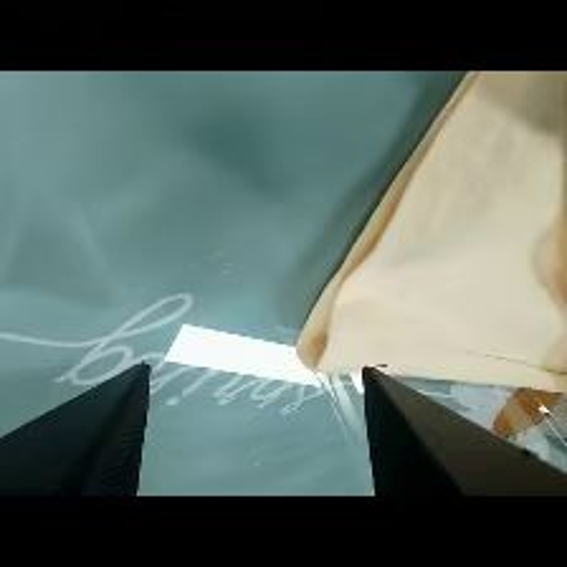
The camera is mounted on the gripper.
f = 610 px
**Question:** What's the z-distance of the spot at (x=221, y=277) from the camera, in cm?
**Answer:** The z-distance from the camera to the spot at (x=221, y=277) is 19.3 centimetres.

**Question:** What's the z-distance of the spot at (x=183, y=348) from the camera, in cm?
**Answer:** The z-distance from the camera to the spot at (x=183, y=348) is 20.4 centimetres.

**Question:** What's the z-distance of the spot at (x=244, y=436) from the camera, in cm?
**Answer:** The z-distance from the camera to the spot at (x=244, y=436) is 23.9 centimetres.

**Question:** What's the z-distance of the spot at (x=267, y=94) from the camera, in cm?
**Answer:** The z-distance from the camera to the spot at (x=267, y=94) is 16.5 centimetres.

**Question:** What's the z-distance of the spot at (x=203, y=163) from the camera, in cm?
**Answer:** The z-distance from the camera to the spot at (x=203, y=163) is 17.0 centimetres.

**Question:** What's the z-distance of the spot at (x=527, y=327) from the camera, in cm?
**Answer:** The z-distance from the camera to the spot at (x=527, y=327) is 26.0 centimetres.

